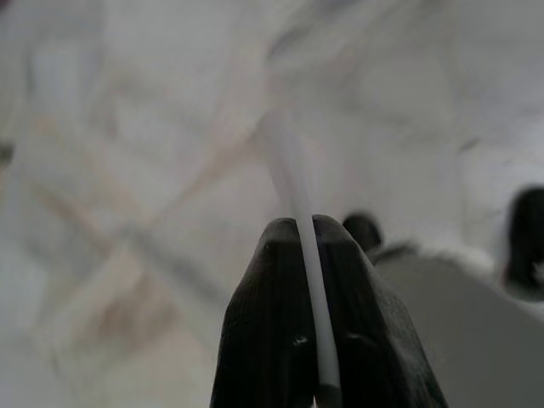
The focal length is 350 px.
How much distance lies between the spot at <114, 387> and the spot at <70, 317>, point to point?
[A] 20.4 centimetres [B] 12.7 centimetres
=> A
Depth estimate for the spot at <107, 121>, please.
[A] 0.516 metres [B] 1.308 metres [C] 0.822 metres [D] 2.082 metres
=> C
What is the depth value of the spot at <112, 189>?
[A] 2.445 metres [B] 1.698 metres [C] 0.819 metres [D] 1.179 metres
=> C
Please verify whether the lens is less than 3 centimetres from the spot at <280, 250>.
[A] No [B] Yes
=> A
